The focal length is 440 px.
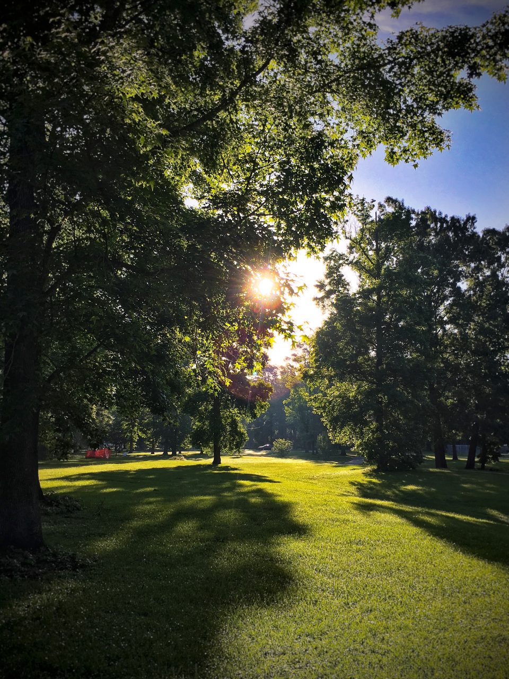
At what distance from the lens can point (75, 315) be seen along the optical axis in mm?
8398

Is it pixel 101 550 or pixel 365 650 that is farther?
pixel 101 550

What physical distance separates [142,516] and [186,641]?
8630 mm

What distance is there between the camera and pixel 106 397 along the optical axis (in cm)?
1134

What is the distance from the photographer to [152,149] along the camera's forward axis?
27.2 ft

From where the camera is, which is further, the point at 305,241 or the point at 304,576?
the point at 305,241

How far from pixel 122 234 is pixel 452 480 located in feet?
94.5

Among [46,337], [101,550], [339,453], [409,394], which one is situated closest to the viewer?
[46,337]

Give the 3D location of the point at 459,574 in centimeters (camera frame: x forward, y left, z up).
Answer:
(925, -433, -497)

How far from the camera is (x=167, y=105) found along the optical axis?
28.4 ft

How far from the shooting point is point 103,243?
8641mm

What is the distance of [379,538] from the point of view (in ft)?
39.9

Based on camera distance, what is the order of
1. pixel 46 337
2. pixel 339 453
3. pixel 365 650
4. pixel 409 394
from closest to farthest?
1. pixel 365 650
2. pixel 46 337
3. pixel 409 394
4. pixel 339 453

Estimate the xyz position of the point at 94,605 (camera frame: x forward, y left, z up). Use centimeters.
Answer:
(689, 251, -418)

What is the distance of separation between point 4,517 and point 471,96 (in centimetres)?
1258

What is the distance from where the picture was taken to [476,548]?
11664 millimetres

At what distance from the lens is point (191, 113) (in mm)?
8758

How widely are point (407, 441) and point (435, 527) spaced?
71.0 ft

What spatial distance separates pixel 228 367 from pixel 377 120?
7.15 m

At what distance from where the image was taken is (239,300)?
33.8ft

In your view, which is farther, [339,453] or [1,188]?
[339,453]

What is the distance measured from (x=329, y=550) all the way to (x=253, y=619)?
4.40m

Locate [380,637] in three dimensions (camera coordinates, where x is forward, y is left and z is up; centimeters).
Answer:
(623, -179, -424)
